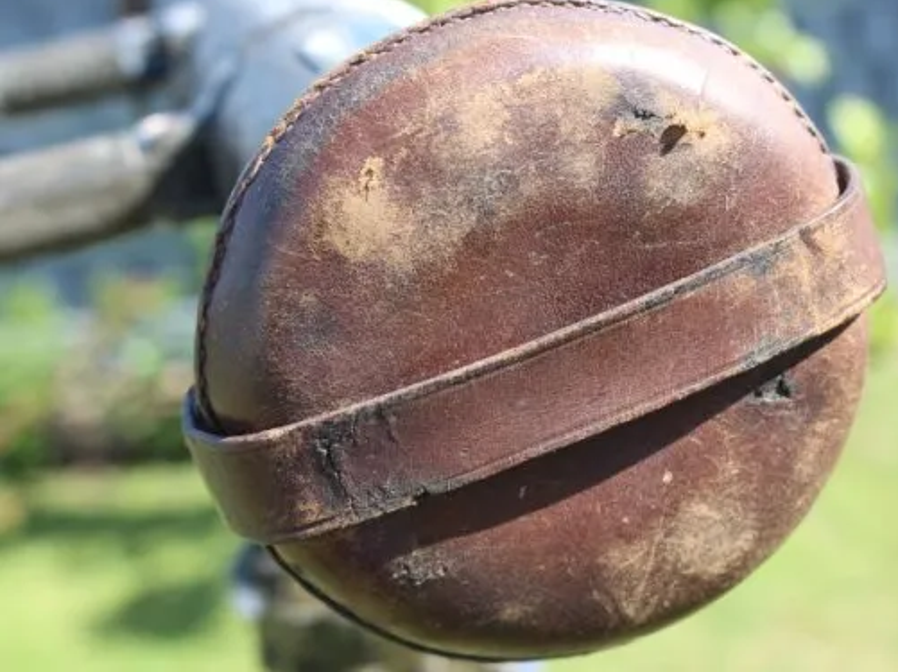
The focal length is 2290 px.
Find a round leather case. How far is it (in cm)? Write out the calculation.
Pixel: (531, 328)
Endpoints: (230, 522), (821, 140)
Span in pixels = √((821 - 230)² + (522 - 140)²) = 704 px
Real span ≈ 12.1 cm
Depth = focal length · real span / span in pixels = 2290 · 12.1 / 704 = 39.4 cm
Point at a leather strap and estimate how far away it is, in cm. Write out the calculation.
Pixel: (545, 387)
Endpoints: (223, 511), (879, 258)
Span in pixels = √((879 - 223)² + (511 - 258)²) = 703 px
Real span ≈ 11.9 cm
Depth = focal length · real span / span in pixels = 2290 · 11.9 / 703 = 38.8 cm
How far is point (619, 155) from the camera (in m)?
0.39
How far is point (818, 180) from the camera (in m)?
0.41
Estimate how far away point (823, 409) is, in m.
0.41
